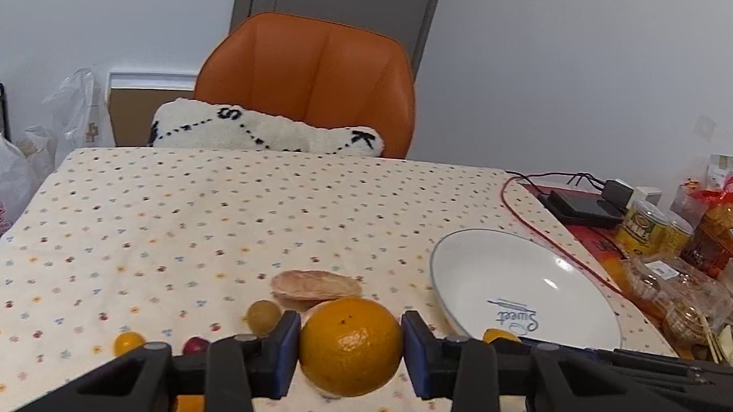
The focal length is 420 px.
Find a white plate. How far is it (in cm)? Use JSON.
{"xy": [492, 278], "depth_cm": 41.3}
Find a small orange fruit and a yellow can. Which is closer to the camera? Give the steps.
Small orange fruit: pixel (350, 338), depth ~ 13.0 cm
Yellow can: pixel (641, 233), depth ~ 53.8 cm
Depths: 13.0 < 53.8
Closer: small orange fruit
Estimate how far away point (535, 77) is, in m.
1.207
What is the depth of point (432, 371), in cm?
10.2
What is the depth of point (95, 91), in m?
1.275
